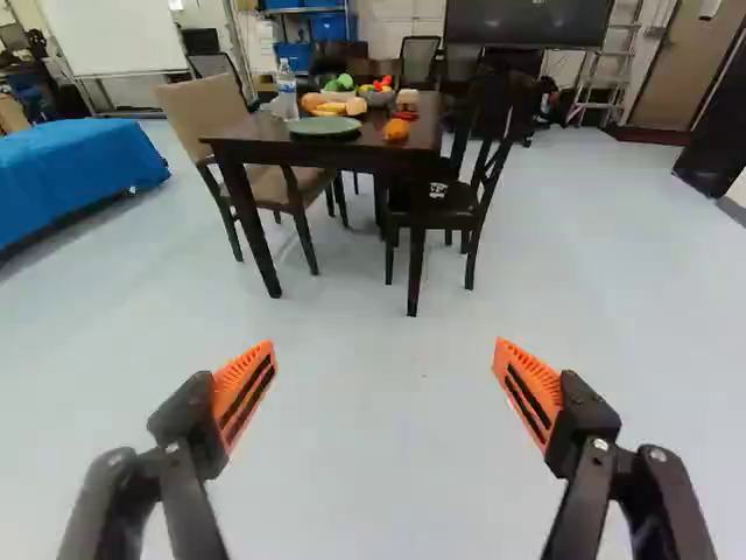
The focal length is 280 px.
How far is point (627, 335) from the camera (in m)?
1.185
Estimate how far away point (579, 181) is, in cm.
247.9
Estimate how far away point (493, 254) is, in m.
1.621
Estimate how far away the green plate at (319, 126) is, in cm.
93.2
